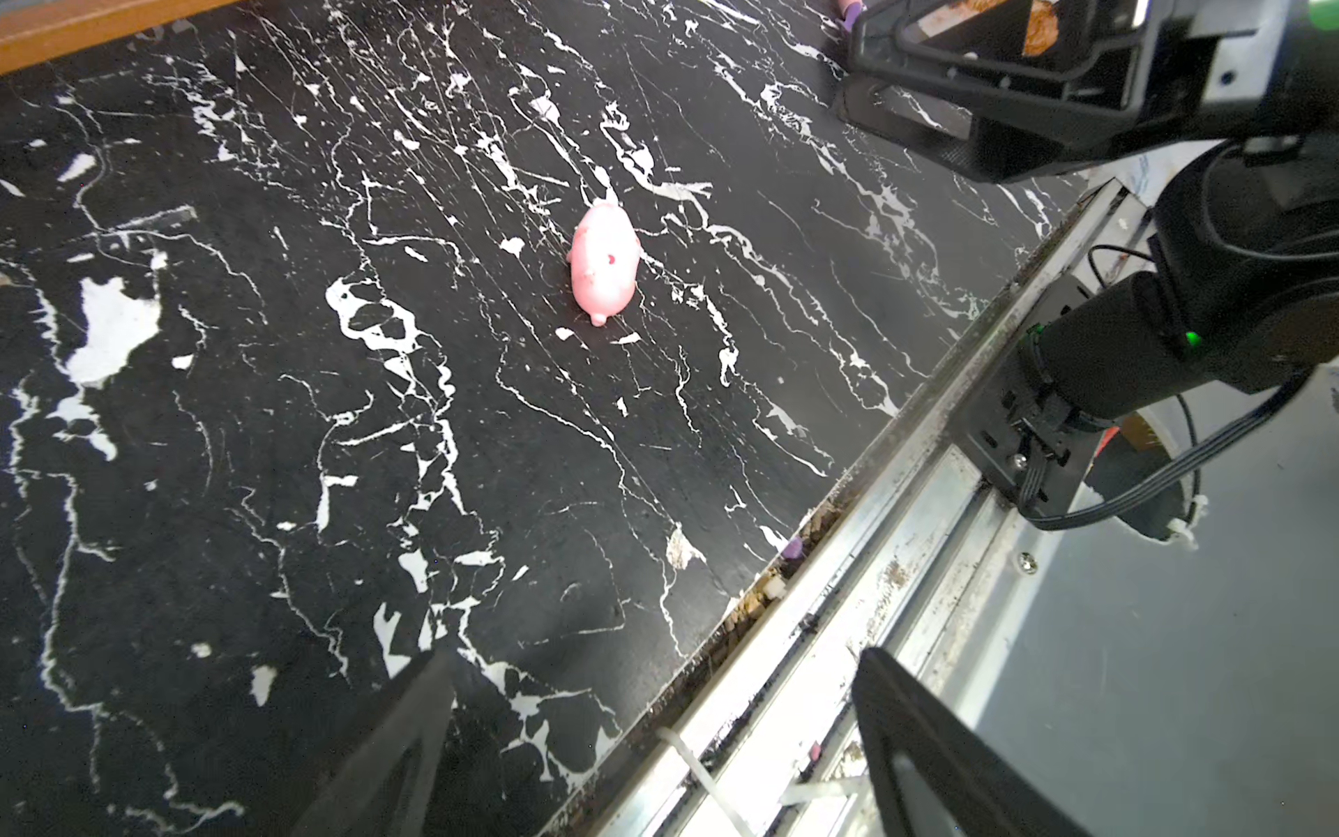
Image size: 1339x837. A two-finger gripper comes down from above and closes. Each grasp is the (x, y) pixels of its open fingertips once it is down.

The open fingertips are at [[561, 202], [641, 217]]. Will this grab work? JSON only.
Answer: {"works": false, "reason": "misses"}

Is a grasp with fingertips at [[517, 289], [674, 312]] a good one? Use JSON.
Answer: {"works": true}

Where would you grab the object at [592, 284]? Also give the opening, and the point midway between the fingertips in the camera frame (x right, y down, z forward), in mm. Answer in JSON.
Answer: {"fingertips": [[547, 268], [651, 285]], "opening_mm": 51, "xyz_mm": [-26, -60, 228]}

